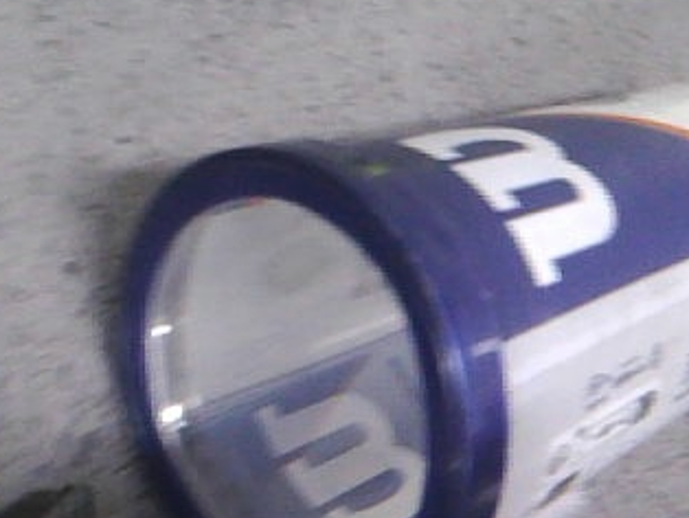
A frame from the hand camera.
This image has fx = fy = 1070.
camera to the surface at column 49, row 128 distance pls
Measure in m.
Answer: It's about 0.202 m away.
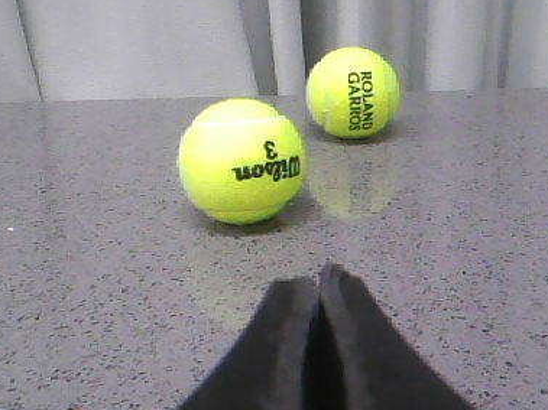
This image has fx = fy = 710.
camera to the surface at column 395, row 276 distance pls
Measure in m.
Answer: It's about 0.333 m away.
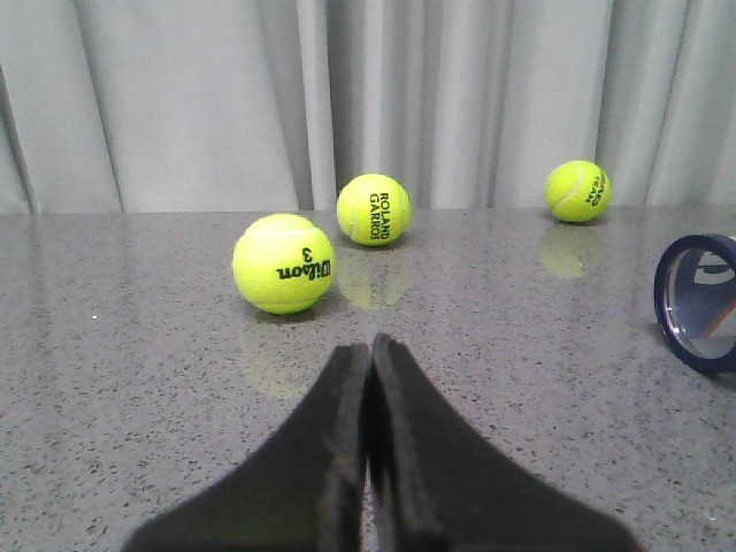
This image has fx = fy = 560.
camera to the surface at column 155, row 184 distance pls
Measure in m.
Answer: It's about 0.641 m away.
